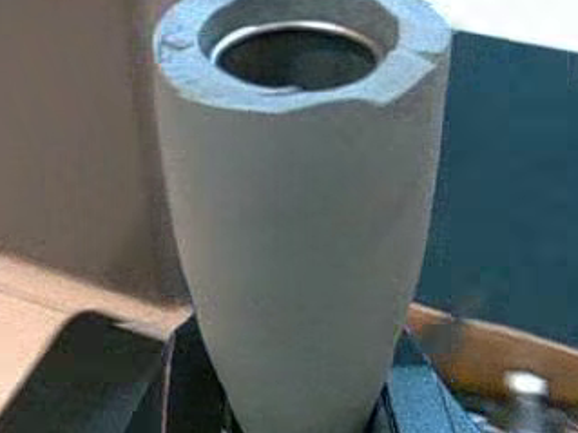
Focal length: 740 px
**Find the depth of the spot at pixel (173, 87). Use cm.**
6.0 cm

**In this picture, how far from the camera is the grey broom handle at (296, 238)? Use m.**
0.061 m

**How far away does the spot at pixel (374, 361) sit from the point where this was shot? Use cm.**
7.2 cm

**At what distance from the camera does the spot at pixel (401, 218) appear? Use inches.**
2.5 in

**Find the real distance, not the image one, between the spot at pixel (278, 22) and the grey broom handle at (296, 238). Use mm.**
24 mm

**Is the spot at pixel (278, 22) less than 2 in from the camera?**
No

